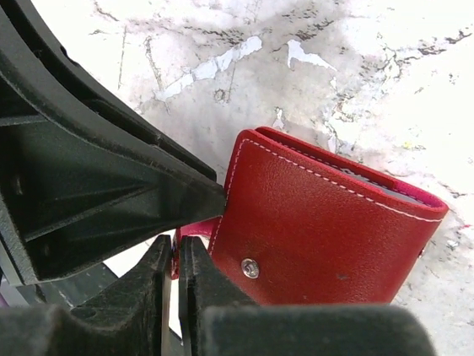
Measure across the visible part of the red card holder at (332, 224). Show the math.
Physical size ≈ 6.9 cm
Edges: (227, 200), (407, 273)
Size in pixels = √((407 − 227)² + (273 − 200)²) = 194 px
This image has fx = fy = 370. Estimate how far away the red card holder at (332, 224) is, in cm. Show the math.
Distance = focal length × physical size ÷ size in pixels = 370 × 6.9 ÷ 194 = 13.2 cm
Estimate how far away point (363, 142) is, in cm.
13.0
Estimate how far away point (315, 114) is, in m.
0.138
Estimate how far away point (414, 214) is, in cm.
10.9
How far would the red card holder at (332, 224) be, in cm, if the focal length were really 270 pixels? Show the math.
Distance = focal length × physical size ÷ size in pixels = 270 × 6.9 ÷ 194 = 9.6 cm
